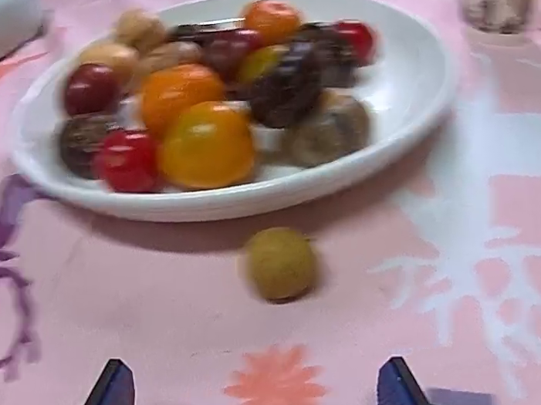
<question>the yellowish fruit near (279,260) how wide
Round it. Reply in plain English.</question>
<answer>The yellowish fruit near (279,260) has a width of 1 in.</answer>
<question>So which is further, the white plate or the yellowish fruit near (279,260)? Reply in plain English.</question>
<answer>Of the white plate and the yellowish fruit near (279,260), the one farther from the camera is the white plate.</answer>
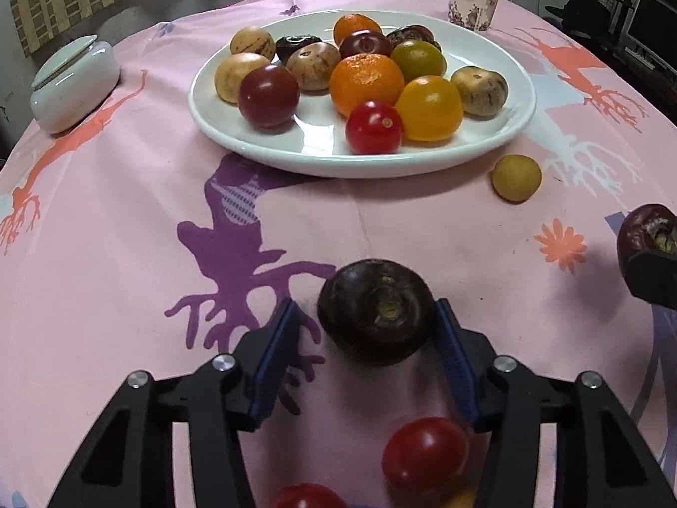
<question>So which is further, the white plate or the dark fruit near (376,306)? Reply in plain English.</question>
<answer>Of the white plate and the dark fruit near (376,306), the one farther from the camera is the white plate.</answer>
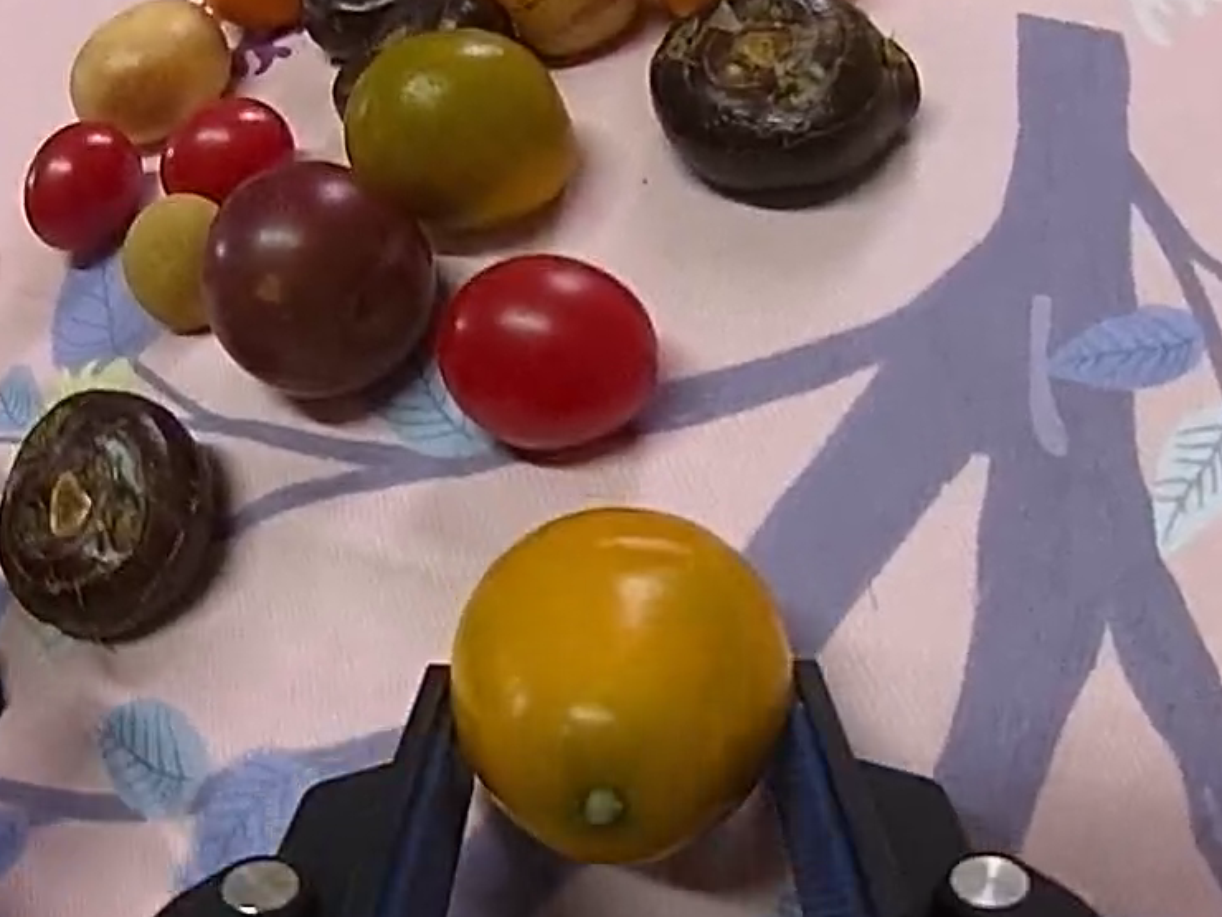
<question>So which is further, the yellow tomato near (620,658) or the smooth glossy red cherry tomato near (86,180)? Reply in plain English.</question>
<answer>Of the yellow tomato near (620,658) and the smooth glossy red cherry tomato near (86,180), the one farther from the camera is the smooth glossy red cherry tomato.</answer>
